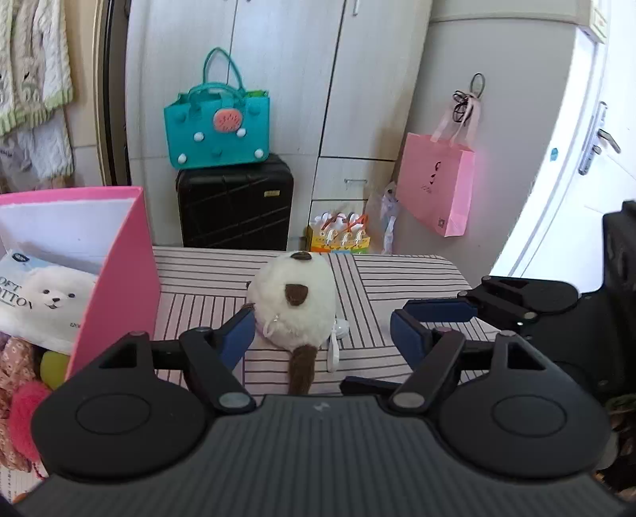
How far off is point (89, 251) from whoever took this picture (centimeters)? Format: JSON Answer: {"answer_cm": 20.5}
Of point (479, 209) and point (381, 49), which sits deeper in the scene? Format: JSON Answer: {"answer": "point (381, 49)"}
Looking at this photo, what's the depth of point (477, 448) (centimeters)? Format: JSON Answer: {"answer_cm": 3.8}
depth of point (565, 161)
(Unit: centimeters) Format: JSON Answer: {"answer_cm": 50.5}
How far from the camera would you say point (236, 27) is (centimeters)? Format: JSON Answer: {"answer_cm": 68.0}
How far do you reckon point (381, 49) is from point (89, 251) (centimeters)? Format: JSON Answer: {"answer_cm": 101.7}
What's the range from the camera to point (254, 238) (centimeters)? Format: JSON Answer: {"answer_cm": 89.4}
